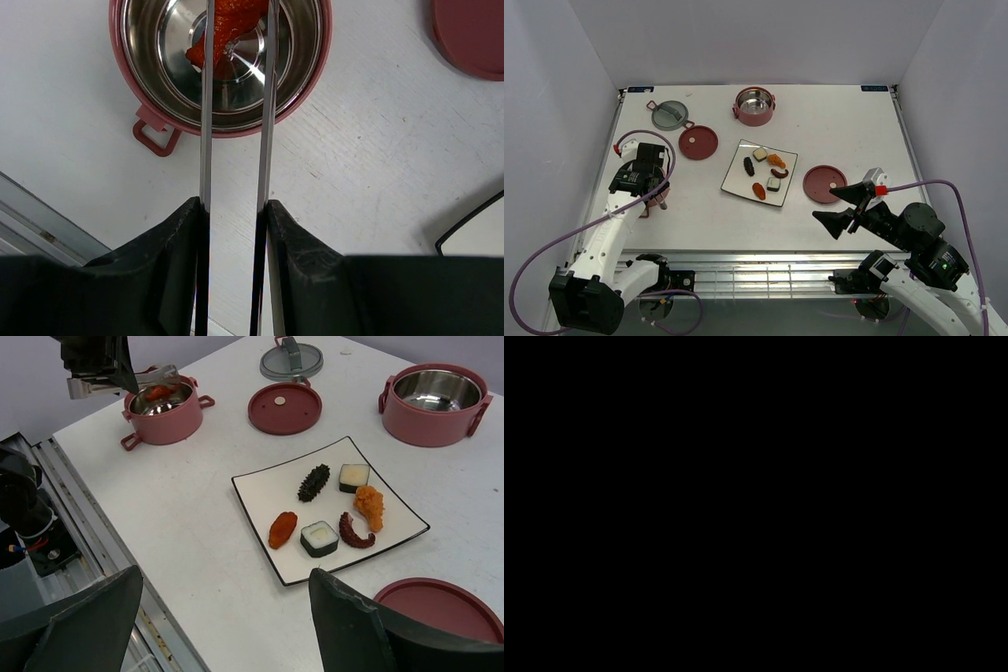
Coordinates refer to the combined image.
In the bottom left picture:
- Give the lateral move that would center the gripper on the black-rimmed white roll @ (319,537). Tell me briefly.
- 0.113 m right, approximately.
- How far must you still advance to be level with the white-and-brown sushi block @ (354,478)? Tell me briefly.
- Still 0.298 m.
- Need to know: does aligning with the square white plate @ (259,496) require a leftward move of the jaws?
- nope
